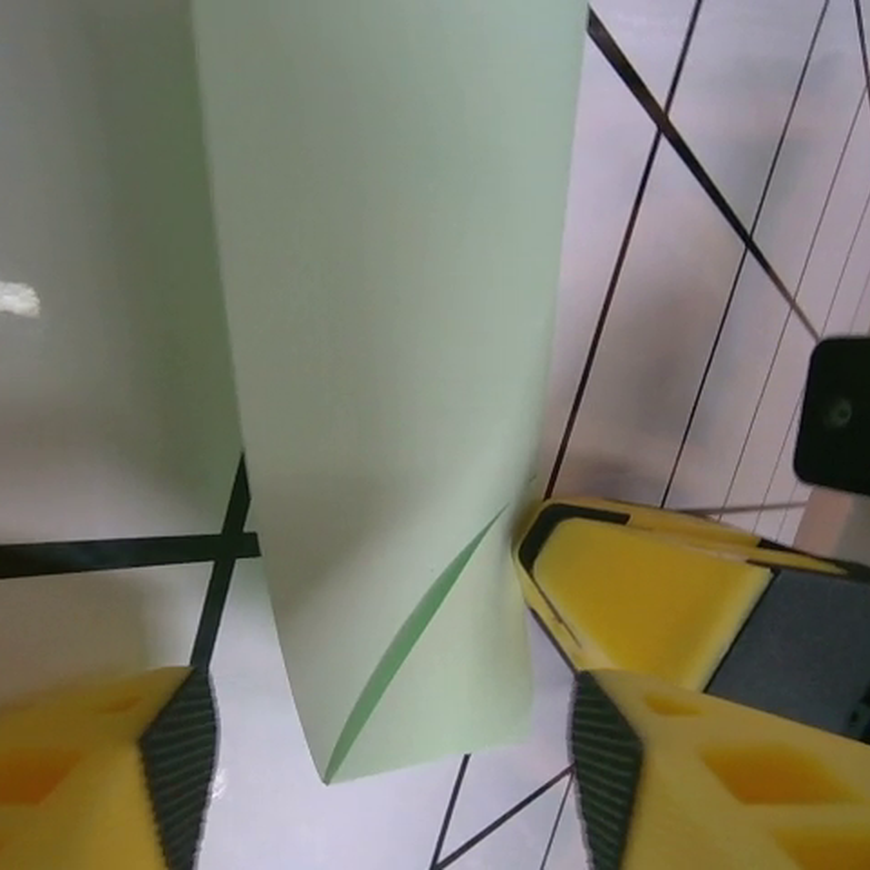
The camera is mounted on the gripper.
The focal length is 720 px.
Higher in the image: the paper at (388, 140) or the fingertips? the paper at (388, 140)
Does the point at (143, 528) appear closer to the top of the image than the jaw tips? yes
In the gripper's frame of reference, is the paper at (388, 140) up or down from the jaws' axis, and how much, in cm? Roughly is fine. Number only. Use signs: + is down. -7
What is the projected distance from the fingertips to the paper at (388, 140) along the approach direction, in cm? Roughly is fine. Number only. 4
